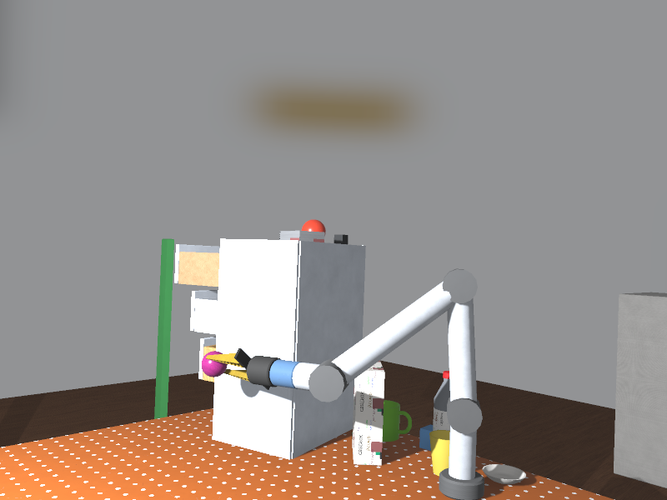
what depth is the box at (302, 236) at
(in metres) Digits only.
1.4
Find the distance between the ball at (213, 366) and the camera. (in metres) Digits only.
1.2
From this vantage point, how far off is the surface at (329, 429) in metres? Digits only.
1.4
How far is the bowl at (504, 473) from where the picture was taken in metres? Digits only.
1.2
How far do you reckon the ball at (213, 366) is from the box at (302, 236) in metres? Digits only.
0.4
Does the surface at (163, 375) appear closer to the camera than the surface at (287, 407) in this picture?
No
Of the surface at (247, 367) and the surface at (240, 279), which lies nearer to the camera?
surface at (247, 367)
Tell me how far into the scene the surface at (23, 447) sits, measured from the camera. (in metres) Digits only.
1.3
